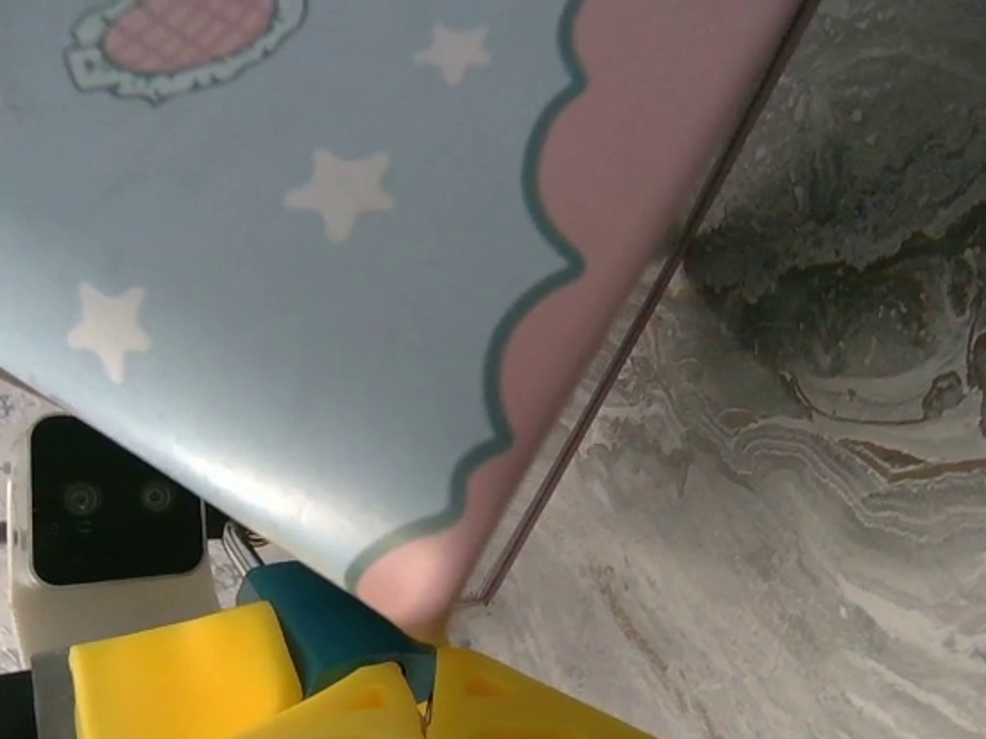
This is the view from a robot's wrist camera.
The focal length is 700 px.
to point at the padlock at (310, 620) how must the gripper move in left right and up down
Needs 1.6 centimetres left and 0.7 centimetres up to point at the padlock at (310, 620).
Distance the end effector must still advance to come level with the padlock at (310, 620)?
0.7 centimetres ahead.
